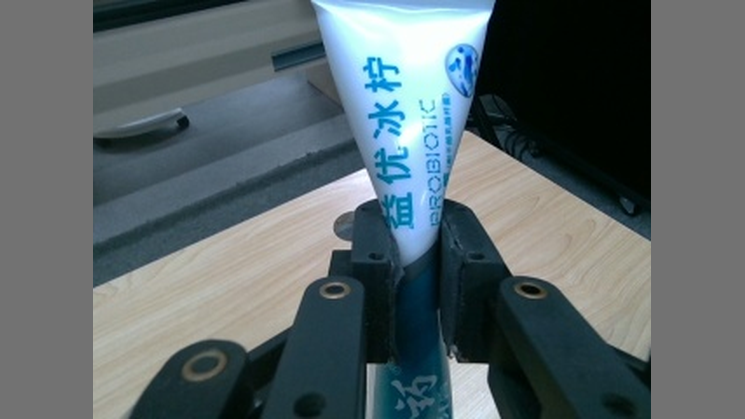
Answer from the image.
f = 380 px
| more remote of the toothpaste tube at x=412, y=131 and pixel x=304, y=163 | Pixel x=304, y=163. |
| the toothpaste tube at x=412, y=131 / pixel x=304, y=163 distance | 1519 mm. |
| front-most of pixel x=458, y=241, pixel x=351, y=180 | Pixel x=458, y=241. |
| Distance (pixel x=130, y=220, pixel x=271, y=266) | 1228 mm. |
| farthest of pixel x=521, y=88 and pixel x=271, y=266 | Pixel x=521, y=88. |
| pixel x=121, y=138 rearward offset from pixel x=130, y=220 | 400 mm. |
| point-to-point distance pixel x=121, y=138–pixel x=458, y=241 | 2090 mm. |
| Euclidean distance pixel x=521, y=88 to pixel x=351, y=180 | 1106 mm. |
